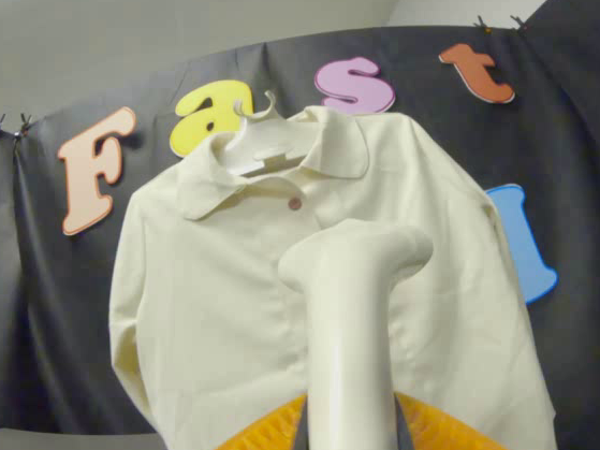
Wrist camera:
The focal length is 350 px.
Compute the norm of the vector from the cream collared shirt at (218,299) to the cream garment steamer at (352,352). (in metres) Just the number.
0.240
is the point at (333,381) closer than 0.05 m to the camera
(yes/no)
no
Tell which is farther away: the cream collared shirt at (218,299) or the cream garment steamer at (352,352).
cream collared shirt
Is the point at (383,131) more in the foreground than the point at (132,156)? (yes/no)
yes
please estimate depth for the point at (585,374)
(in metres) Just the number.
0.532
Of the two, the point at (133,28) and the point at (533,274), which one is farther back?
point at (133,28)
